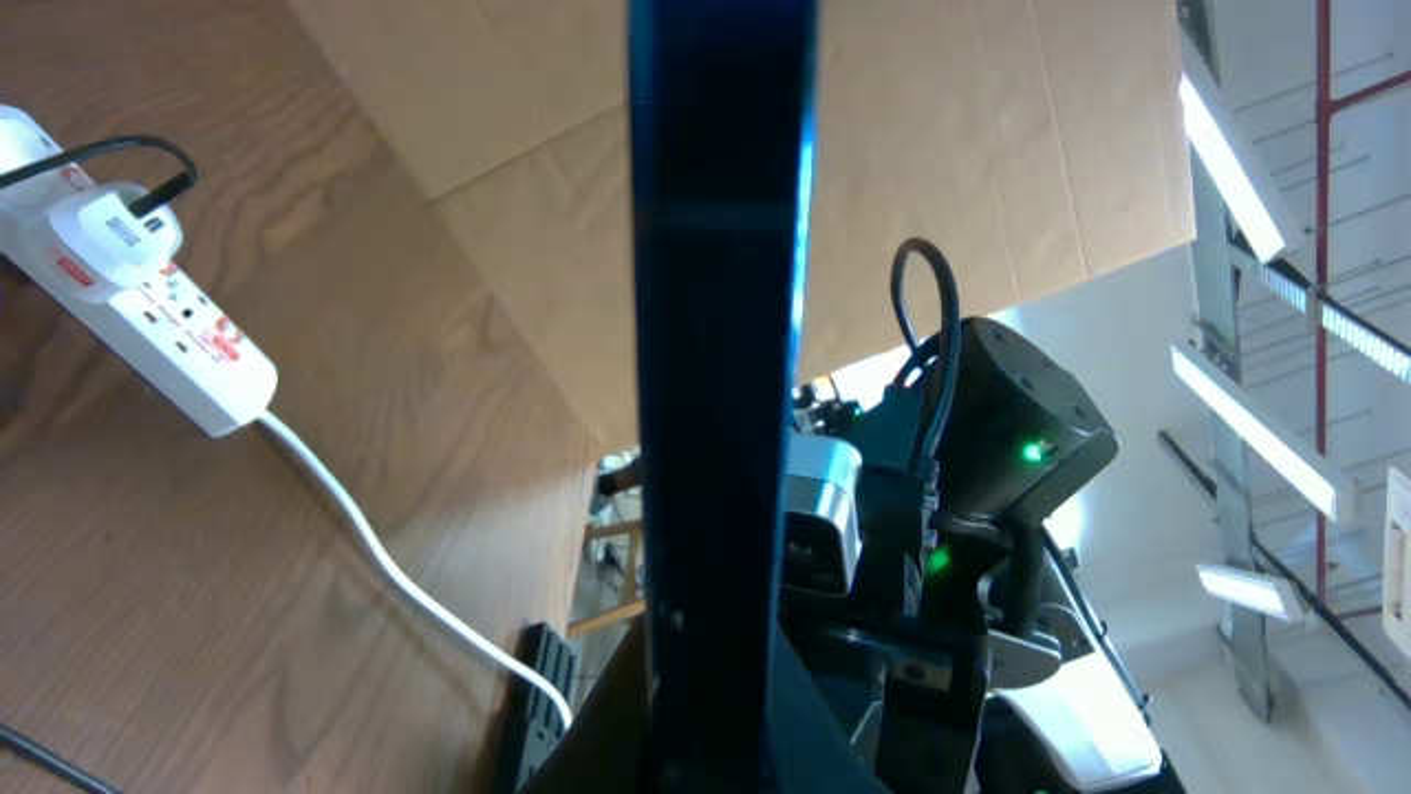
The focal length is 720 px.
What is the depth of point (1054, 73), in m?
0.708
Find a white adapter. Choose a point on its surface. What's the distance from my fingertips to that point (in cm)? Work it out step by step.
Where the fingertips would meet: at (703, 651), depth ≈ 9.5 cm
White adapter: at (95, 252), depth ≈ 36.6 cm
Forward = object depth − fingertip depth = 36.6 − 9.5 = 27.1 cm
Right of the fingertips ≈ -31.7 cm
Down from the fingertips ≈ -10.9 cm
Total distance = √(forward² + right² + down²) = √(27.1² + (-31.7)² + (-10.9)²) = 43.1 cm
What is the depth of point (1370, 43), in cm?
270.7
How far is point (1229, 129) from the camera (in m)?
2.796
